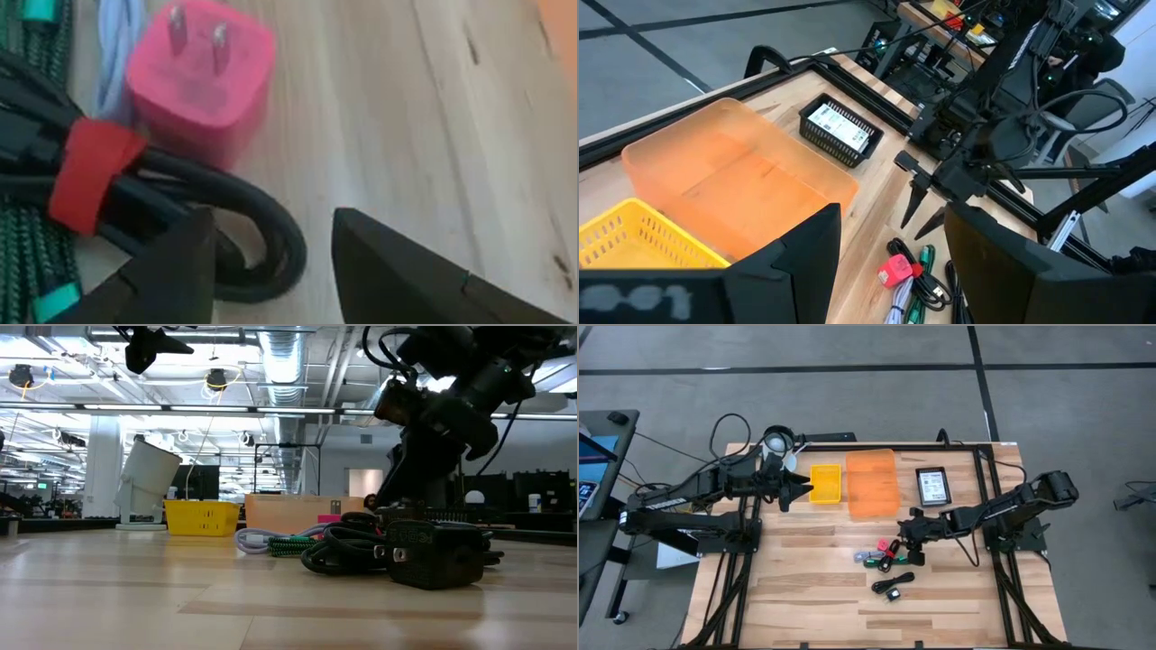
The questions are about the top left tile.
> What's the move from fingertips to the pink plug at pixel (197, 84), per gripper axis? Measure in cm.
1.8 centimeters to the left; 2.0 centimeters up; 3.9 centimeters forward
